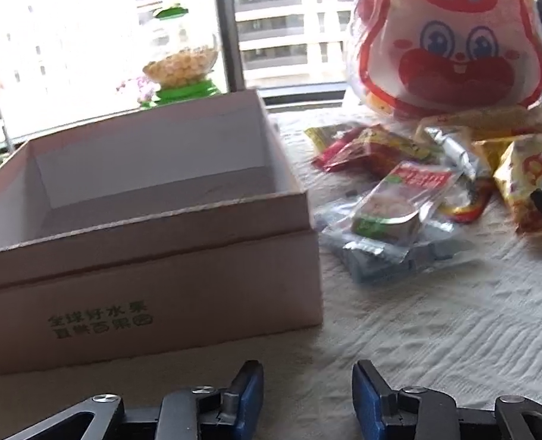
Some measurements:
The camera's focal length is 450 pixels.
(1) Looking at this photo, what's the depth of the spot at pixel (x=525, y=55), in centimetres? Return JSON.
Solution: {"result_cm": 38.1}
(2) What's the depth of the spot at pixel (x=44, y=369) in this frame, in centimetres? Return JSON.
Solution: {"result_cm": 19.2}
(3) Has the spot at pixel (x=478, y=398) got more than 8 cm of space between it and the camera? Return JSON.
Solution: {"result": true}
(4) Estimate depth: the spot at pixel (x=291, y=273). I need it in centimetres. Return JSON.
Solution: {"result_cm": 18.4}
